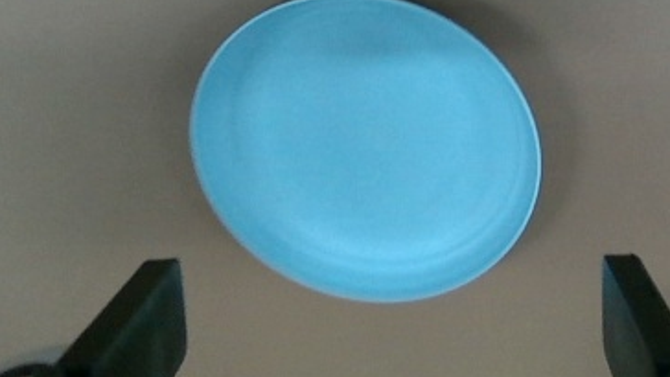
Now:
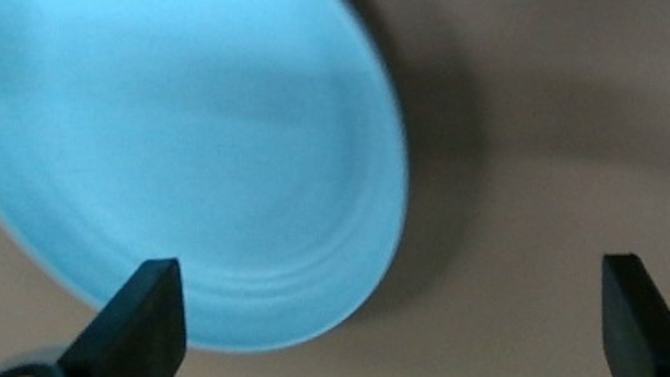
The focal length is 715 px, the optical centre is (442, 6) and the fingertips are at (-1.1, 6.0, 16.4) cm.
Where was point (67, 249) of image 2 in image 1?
[276, 251]
